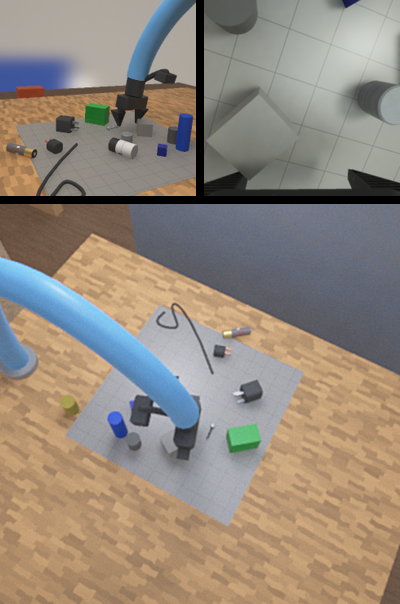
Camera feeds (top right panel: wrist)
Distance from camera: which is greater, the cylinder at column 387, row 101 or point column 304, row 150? point column 304, row 150
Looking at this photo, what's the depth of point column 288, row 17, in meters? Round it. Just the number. 0.15
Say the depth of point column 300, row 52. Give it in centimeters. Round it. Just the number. 15
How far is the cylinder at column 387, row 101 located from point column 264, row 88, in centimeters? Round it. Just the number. 9
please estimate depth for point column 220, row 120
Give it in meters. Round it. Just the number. 0.15
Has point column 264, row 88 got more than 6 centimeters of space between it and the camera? Yes.
